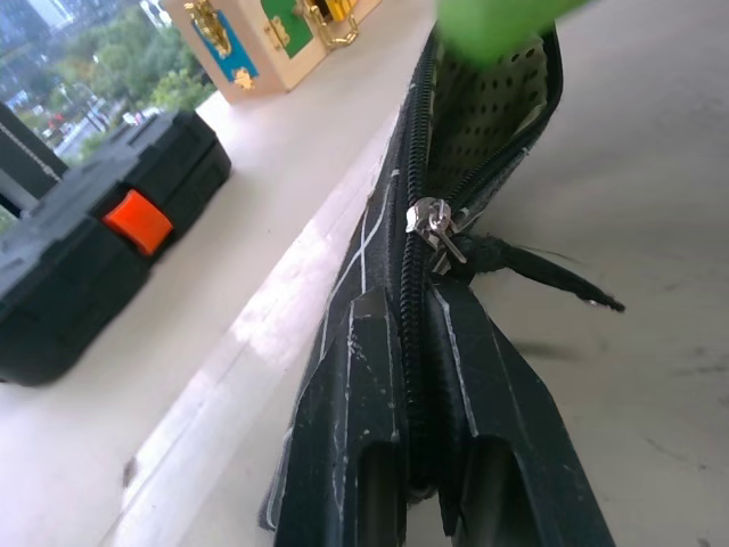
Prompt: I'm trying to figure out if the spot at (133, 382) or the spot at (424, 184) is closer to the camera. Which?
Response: The spot at (424, 184)

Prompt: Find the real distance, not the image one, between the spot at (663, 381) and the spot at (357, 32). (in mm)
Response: Roughly 478 millimeters

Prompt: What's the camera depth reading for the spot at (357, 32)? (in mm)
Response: Roughly 488 millimeters

